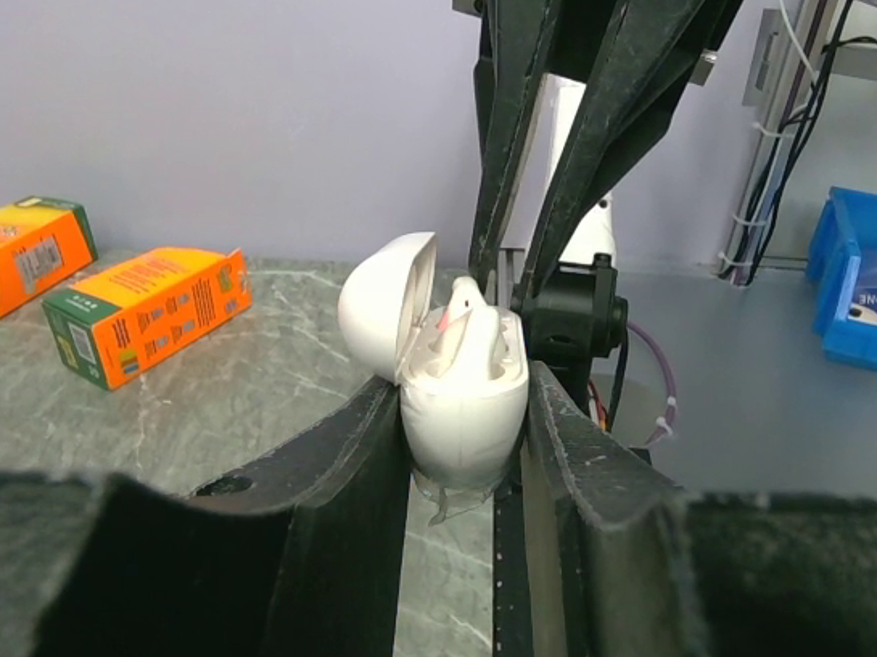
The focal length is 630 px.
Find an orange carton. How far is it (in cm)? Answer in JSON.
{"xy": [124, 318], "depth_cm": 52.6}
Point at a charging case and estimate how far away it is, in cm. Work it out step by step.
Pixel: (461, 372)
Edge pixels: (384, 247), (508, 462)
Span in the image = √((508 - 384)² + (462 - 247)²) = 248 px
Real span ≈ 4.8 cm
Depth = focal length · real span / span in the image = 630 · 4.8 / 248 = 12.2 cm
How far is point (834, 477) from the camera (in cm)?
50.9
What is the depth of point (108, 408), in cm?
52.1
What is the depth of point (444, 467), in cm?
11.1
